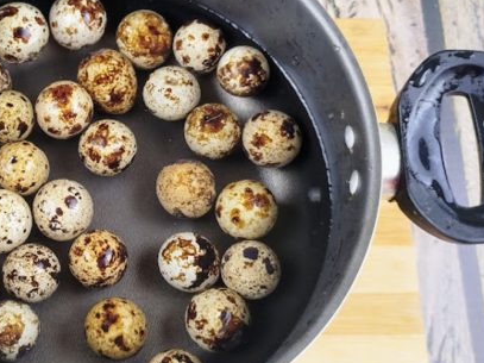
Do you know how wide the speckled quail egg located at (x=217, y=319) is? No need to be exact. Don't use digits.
Three centimetres
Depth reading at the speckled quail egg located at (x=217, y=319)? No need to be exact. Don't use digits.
Fifty-six centimetres
